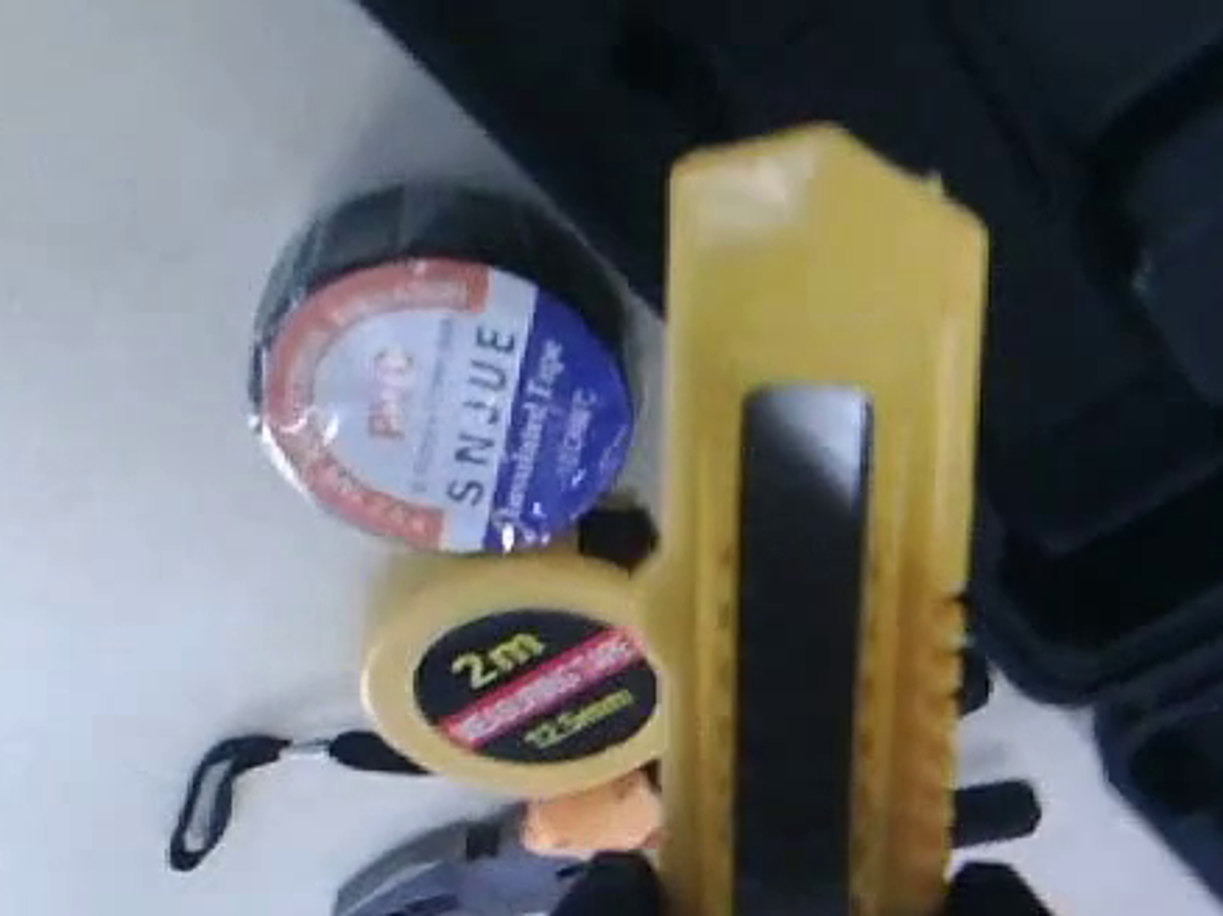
The physical width of the tape roll at (436, 375) comes out to 0.050 m.
The depth of the tape roll at (436, 375) is 0.189 m.
